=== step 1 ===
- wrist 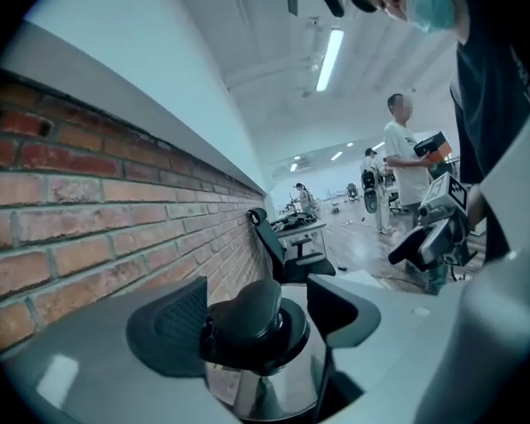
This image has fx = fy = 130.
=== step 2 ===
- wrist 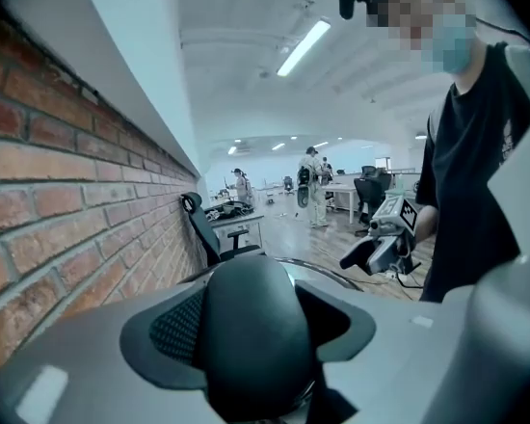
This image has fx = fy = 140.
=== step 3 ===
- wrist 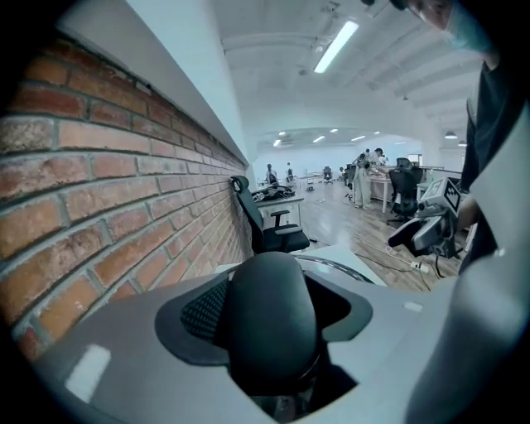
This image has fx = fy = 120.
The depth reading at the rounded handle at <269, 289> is 8.4 centimeters.
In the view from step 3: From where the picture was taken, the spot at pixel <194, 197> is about 46.9 centimeters away.
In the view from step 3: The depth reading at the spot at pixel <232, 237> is 88.9 centimeters.
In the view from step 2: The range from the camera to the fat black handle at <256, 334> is 6.9 centimeters.
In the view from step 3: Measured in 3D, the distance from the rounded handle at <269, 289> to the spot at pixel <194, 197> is 49.6 centimeters.
